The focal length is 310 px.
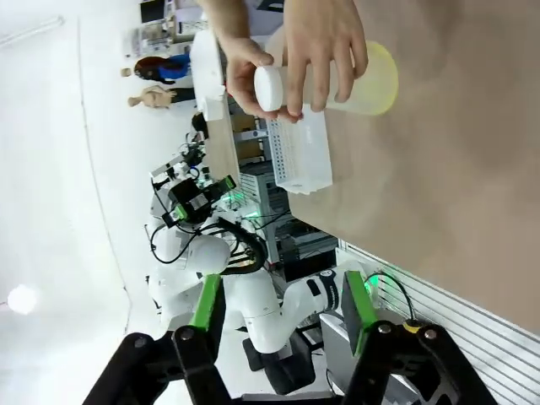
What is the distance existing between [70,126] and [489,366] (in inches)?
197.11

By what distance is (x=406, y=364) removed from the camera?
87 millimetres

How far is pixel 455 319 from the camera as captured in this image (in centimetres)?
57.4

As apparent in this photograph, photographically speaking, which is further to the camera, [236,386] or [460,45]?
[236,386]

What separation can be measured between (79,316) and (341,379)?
4.627 metres

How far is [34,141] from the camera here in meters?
3.540

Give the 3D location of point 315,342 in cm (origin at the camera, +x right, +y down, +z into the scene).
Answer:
(44.6, 136.3, 285.7)

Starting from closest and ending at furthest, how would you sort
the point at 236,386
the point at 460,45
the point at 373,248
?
the point at 460,45 → the point at 373,248 → the point at 236,386

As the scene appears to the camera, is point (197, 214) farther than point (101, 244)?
No

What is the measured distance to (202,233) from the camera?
2.356 feet

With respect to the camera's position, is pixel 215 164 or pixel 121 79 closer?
pixel 215 164

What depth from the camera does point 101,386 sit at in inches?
2.96

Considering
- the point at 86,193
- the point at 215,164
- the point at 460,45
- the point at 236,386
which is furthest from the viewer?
the point at 86,193

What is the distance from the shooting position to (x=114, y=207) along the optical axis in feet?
13.920

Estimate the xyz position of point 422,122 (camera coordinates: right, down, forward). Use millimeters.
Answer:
(237, -132, 429)

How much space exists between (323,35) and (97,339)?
4643 millimetres

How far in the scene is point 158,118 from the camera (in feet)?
13.946

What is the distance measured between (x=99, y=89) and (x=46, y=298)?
349.4 cm

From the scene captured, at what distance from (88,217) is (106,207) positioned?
0.345m

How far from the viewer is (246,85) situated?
40.0cm

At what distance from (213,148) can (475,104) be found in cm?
214.0

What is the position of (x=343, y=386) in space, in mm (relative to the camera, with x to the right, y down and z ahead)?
(294, 733, 1073)

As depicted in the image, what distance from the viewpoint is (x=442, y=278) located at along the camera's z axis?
447 mm
